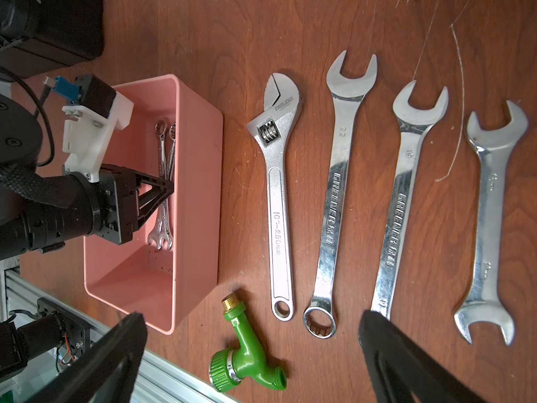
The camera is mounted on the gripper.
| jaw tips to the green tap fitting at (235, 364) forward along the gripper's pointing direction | 8.8 cm |
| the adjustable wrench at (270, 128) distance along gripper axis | 17.8 cm |
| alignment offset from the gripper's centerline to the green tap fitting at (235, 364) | left: 2.6 cm and down: 18.2 cm |
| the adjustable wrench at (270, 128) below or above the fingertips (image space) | above |
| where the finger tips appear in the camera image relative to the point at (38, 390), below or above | above |
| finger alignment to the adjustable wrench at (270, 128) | right: 1.2 cm and up: 4.5 cm |
